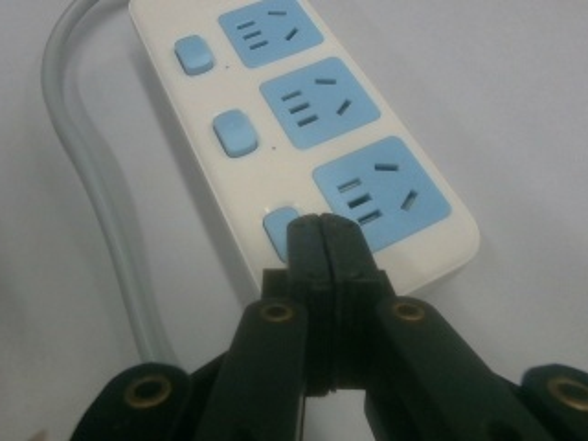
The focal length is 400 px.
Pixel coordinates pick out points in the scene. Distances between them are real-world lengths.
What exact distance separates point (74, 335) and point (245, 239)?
2.89 inches

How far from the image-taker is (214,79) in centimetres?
15.0

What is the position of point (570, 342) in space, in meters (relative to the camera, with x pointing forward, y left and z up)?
(0.141, -0.097, -0.043)

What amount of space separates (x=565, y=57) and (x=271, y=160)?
6.43 inches

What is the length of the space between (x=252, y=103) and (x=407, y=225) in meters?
0.070

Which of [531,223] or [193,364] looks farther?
[531,223]

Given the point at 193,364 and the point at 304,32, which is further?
the point at 304,32

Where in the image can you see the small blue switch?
[280,225]

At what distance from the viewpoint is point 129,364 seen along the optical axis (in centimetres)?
13.5

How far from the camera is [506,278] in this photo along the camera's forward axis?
0.150 metres

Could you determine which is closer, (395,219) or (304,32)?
(395,219)

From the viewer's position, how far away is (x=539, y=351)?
14.0 cm

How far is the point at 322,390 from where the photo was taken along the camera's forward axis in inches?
3.17

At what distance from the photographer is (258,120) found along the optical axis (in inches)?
5.59

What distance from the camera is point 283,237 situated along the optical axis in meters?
0.123

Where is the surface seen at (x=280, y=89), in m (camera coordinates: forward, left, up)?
(0.148, 0.005, 0.049)

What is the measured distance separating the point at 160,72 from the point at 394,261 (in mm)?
111

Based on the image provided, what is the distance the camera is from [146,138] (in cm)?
17.4

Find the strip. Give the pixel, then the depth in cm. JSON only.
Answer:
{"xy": [309, 118], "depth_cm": 14.2}
